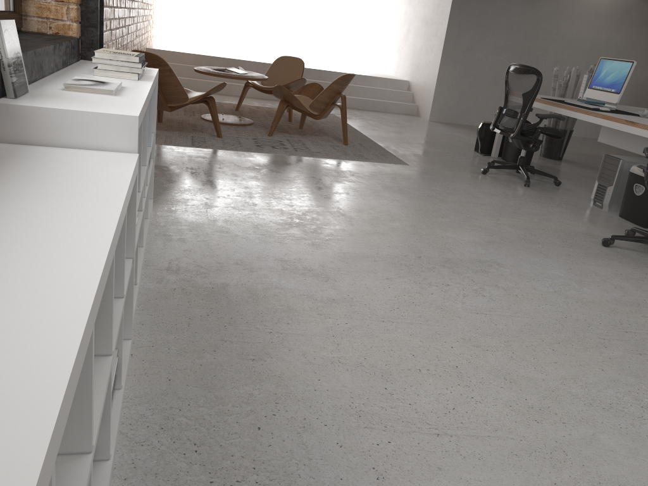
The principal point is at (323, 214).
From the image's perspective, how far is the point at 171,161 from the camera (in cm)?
441

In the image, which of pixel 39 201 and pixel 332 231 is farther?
pixel 332 231

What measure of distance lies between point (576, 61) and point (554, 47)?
51 cm

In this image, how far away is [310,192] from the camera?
4.11 meters

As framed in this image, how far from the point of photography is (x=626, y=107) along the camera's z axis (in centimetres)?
642

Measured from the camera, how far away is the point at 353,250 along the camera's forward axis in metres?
3.11

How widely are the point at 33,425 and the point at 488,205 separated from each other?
4165mm

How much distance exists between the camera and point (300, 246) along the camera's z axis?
10.0 ft

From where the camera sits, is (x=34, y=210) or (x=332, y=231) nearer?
(x=34, y=210)

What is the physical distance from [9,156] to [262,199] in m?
2.30

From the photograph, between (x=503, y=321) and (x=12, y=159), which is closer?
(x=12, y=159)

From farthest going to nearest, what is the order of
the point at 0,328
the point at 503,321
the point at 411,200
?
the point at 411,200
the point at 503,321
the point at 0,328

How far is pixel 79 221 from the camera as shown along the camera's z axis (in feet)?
3.77

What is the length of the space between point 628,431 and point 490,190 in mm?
3264

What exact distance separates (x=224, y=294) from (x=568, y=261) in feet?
7.16

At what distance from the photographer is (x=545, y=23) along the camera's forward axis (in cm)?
894

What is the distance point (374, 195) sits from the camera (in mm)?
4251

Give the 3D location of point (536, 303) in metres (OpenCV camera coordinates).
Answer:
(1.05, 0.44, 2.76)

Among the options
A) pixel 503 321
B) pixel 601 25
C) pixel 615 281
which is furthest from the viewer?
pixel 601 25

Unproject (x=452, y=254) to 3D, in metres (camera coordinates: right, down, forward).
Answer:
(0.75, 0.23, 3.26)

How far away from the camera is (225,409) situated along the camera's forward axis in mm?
1701

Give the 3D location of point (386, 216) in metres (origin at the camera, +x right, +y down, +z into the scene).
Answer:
(0.42, 0.01, 3.80)

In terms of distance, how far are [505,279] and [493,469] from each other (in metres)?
1.53
